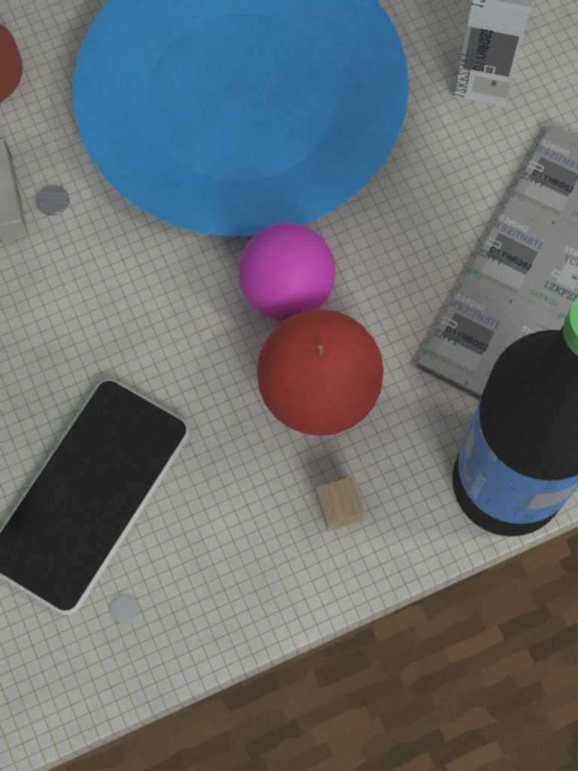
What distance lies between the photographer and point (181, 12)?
0.995 meters

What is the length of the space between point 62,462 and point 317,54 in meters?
0.361

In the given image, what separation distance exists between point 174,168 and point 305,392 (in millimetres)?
224

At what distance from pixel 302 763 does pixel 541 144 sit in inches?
37.84

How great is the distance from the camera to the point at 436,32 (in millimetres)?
995

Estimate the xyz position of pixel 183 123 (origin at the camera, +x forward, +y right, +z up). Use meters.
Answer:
(0.969, -0.078, 0.193)

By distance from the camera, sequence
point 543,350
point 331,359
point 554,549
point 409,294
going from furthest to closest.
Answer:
1. point 554,549
2. point 409,294
3. point 331,359
4. point 543,350

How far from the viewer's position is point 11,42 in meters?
0.976

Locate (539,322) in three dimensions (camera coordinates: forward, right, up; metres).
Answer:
(0.909, 0.173, 0.043)

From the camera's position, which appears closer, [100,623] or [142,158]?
[100,623]

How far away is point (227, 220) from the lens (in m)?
0.929

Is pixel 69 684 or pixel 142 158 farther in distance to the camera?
pixel 142 158

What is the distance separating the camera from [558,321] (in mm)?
909

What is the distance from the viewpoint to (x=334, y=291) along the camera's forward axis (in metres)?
0.930

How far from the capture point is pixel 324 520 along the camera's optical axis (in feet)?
2.859

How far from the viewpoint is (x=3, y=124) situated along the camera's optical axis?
0.976 metres

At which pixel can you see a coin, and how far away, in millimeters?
(124, 609), 859 millimeters

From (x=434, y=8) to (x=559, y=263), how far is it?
0.756ft
